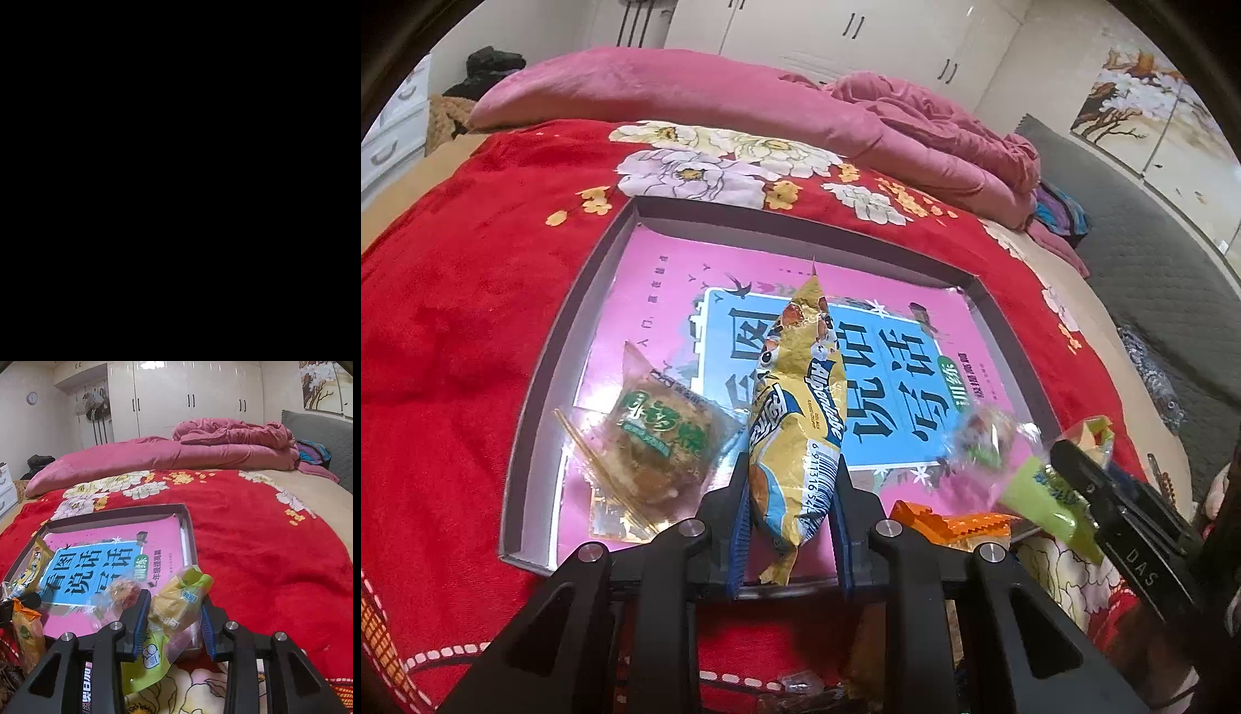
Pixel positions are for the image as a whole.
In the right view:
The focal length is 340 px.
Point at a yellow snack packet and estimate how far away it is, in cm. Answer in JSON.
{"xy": [798, 417], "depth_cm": 10.3}
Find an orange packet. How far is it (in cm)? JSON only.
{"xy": [953, 525], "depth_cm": 8.7}
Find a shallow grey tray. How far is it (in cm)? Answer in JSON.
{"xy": [581, 309], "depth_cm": 14.4}
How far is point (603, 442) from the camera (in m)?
0.10
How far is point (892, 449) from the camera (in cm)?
17.3
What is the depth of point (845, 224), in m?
0.29
